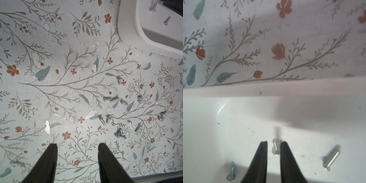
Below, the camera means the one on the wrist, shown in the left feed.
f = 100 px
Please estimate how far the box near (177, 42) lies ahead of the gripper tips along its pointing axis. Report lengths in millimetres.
227 millimetres

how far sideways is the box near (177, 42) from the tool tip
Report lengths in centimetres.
Right: 25.4 centimetres

